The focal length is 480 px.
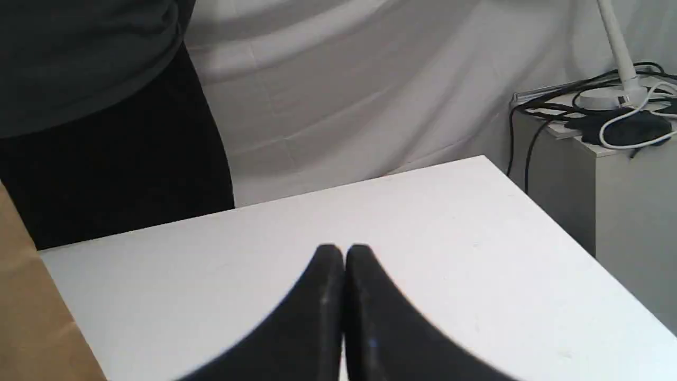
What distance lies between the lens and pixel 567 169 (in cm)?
110.6

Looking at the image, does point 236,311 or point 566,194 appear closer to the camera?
point 236,311

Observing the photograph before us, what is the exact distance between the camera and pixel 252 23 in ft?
3.505

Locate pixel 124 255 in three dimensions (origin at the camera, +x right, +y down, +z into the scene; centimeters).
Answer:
(-29.5, 12.5, 65.5)

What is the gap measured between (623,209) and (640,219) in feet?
0.184

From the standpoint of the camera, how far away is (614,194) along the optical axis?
104.0 centimetres

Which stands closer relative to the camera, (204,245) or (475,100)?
(204,245)

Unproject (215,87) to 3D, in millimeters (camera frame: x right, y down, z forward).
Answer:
(-297, -178, 1127)

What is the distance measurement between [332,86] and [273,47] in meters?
0.184

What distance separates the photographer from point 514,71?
134.7 cm

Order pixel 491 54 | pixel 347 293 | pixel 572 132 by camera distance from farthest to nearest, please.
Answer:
1. pixel 491 54
2. pixel 572 132
3. pixel 347 293

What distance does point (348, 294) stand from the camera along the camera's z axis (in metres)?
0.096

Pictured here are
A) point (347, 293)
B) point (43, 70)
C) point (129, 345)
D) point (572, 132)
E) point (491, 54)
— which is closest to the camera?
point (347, 293)

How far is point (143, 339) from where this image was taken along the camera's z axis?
484 millimetres

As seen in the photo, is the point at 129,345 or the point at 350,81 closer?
the point at 129,345

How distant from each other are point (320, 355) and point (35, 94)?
2.167 feet

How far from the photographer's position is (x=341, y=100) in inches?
48.75

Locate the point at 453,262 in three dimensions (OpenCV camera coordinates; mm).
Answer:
(115, 104, 502)

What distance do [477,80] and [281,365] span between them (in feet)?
4.425

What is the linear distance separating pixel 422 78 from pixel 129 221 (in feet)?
2.723

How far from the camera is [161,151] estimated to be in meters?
0.702

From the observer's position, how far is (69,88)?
0.608 meters

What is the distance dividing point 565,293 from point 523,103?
1000 mm
